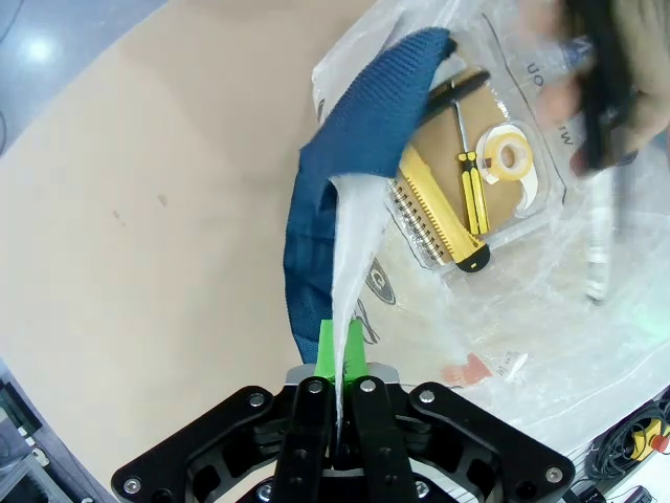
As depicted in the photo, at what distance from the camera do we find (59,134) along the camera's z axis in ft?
1.10

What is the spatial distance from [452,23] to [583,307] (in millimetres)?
357

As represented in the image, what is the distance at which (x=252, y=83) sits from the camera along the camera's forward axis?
1.110ft

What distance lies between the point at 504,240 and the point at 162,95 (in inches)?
15.14

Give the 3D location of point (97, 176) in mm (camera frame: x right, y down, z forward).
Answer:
(-256, -86, 347)

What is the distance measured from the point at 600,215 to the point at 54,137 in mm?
641

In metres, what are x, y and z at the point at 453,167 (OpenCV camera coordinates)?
(0.116, -0.087, 0.352)

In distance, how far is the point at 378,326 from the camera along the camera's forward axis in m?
0.39

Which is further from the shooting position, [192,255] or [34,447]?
[34,447]

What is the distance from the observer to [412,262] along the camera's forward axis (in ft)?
1.23

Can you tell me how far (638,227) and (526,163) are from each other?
0.640 ft

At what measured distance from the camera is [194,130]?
345mm

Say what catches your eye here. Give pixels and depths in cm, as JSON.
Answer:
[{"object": "yellow utility knife", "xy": [445, 215], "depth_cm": 33.9}, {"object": "tape roll", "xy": [510, 159], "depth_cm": 35.6}]

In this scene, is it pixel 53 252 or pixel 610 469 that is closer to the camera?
pixel 53 252

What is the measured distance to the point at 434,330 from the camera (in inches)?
15.34

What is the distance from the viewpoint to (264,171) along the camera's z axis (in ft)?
1.16

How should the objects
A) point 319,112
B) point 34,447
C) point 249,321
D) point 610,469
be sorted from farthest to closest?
point 34,447
point 610,469
point 249,321
point 319,112

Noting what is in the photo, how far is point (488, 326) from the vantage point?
391mm
